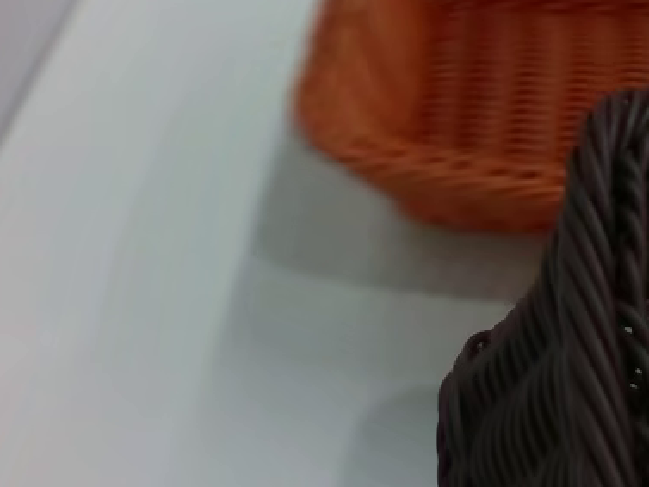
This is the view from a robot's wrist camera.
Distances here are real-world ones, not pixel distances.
1. Please estimate how far the spot at x=2, y=413 lies from the spot at x=627, y=42. Answer in a sentence.
The spot at x=627, y=42 lies at a distance from the spot at x=2, y=413 of about 33.6 cm.
2. Which is nearer to the camera, would you say: the spot at x=508, y=141 or the spot at x=307, y=446? Answer in a sentence.
Between the spot at x=508, y=141 and the spot at x=307, y=446, the one closer to the camera is the spot at x=307, y=446.
3. Estimate, in the real 3D scene, the distance from the spot at x=307, y=446 to the spot at x=396, y=462. Reply in plain English.
Straight-line distance, the spot at x=307, y=446 to the spot at x=396, y=462: 3.7 cm.
4. how far away is the spot at x=176, y=205 from the camera in this shot
Answer in a sentence.
The spot at x=176, y=205 sits 50.4 cm from the camera.
5. How far is the spot at x=627, y=42 from where the picture was taken? Answer in a sentence.
The z-distance from the camera to the spot at x=627, y=42 is 50.8 cm.
6. How far is the spot at x=396, y=462 from me, looking through this camera? Answer in a sentence.
From where the picture was taken, the spot at x=396, y=462 is about 41.1 cm away.
